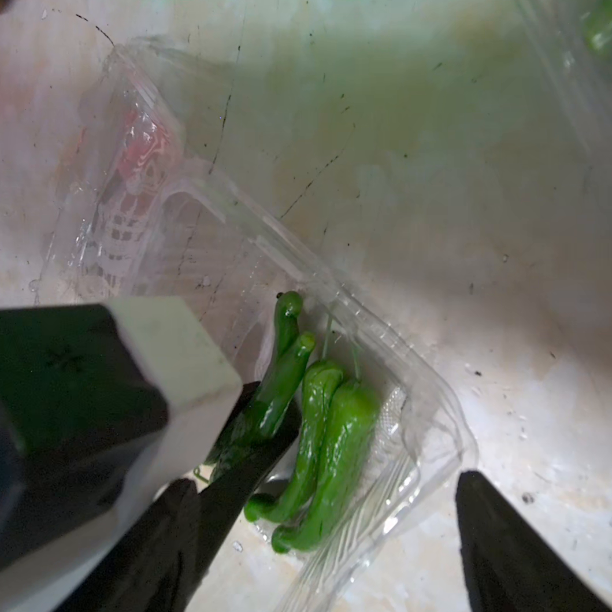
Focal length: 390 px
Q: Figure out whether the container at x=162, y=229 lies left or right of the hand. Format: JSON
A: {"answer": "left"}
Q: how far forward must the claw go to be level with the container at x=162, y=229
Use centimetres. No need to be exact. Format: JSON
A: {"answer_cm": 16}
